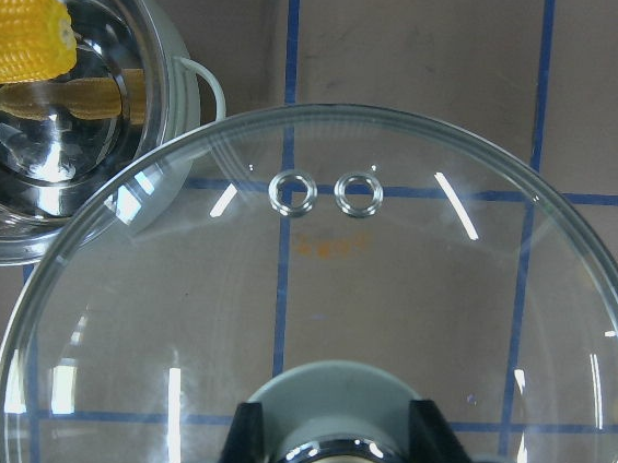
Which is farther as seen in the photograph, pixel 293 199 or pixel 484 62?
pixel 484 62

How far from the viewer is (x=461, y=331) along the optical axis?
471 millimetres

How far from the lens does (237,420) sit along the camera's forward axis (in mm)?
140

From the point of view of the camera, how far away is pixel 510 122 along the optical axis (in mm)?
482

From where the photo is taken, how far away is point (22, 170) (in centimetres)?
42.9

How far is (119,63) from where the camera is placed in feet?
1.354

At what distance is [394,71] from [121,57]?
23.9 centimetres

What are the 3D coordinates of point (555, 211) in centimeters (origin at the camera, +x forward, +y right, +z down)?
(19.0, 9.2, -0.8)

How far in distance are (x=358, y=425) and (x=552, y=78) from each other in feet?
1.474

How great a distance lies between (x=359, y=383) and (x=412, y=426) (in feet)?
0.067

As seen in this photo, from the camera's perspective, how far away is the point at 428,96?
47.7 centimetres

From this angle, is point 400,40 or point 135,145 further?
point 400,40

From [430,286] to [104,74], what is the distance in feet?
1.104

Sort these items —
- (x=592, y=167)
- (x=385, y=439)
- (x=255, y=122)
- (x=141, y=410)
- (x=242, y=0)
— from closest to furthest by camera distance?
(x=385, y=439) < (x=255, y=122) < (x=141, y=410) < (x=242, y=0) < (x=592, y=167)

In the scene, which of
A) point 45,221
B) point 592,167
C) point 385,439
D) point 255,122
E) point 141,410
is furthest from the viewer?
point 592,167

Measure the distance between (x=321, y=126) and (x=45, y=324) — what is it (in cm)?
13.5

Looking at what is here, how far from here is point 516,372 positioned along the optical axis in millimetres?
482

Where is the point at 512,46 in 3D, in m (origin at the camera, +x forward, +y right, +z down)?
(0.474, 0.189, -0.172)

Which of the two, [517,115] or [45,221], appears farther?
[517,115]

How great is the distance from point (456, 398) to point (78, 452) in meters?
0.374

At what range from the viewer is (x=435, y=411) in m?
0.146

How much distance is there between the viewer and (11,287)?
0.481 m

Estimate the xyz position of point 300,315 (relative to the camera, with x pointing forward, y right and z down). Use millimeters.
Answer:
(456, -8, 76)
